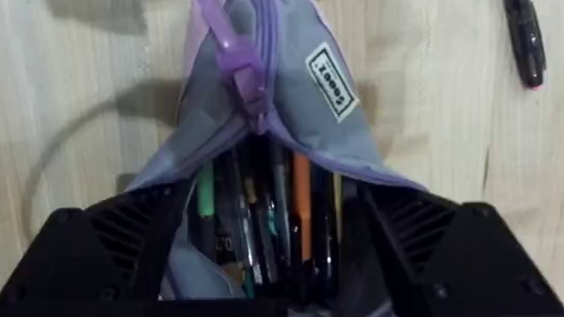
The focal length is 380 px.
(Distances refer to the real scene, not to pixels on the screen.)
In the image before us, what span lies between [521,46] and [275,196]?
0.193 metres

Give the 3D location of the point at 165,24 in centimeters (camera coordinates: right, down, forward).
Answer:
(-7.0, -8.1, 22.8)

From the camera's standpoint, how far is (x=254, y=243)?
221 mm

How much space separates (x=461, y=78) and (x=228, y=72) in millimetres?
170

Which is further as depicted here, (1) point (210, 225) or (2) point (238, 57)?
(1) point (210, 225)

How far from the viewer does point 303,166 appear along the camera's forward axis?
0.209 meters

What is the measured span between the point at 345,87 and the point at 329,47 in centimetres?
2.2

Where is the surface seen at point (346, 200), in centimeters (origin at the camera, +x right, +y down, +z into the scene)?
(3.6, 2.4, 21.7)

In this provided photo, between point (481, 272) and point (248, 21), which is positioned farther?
point (248, 21)

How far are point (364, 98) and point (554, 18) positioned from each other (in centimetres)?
14.0

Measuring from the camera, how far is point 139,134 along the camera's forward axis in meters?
0.240

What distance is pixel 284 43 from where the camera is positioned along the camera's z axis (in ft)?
0.605

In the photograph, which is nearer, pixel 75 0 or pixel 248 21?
pixel 248 21

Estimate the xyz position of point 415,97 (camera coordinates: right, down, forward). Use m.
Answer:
(0.090, -0.041, 0.261)

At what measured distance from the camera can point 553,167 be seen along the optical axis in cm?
28.8

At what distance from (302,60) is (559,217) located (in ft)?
0.811

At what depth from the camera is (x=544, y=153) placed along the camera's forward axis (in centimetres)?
28.5

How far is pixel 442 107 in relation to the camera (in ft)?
0.870

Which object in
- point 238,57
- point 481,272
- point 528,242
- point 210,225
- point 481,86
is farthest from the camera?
point 528,242

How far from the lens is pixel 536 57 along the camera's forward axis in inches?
10.16

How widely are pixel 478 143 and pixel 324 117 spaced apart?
145mm

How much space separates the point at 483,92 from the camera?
26.7cm

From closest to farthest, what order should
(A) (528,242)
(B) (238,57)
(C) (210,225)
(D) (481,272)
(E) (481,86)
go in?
(D) (481,272) < (B) (238,57) < (C) (210,225) < (E) (481,86) < (A) (528,242)
